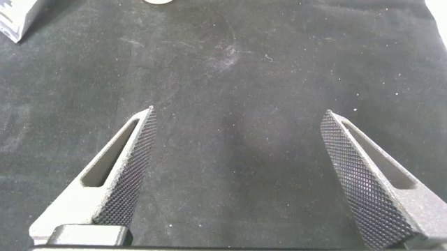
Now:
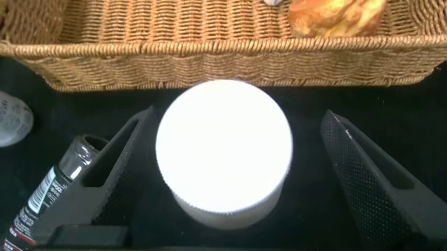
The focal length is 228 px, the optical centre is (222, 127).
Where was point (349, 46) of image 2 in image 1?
out of view
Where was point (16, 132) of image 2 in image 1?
out of view
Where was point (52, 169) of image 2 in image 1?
out of view
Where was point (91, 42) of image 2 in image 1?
out of view
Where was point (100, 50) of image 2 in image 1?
out of view
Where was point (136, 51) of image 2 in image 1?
out of view
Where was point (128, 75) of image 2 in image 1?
out of view
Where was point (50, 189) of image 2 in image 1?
out of view
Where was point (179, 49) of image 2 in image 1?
out of view
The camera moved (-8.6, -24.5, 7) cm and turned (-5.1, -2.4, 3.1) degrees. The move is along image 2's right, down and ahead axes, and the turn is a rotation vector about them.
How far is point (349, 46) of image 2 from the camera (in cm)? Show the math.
Match in image 1: out of view, so can't triangulate
Depth ≈ 16.6 cm
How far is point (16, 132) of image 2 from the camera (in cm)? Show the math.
Match in image 1: out of view, so can't triangulate
Depth ≈ 21.0 cm
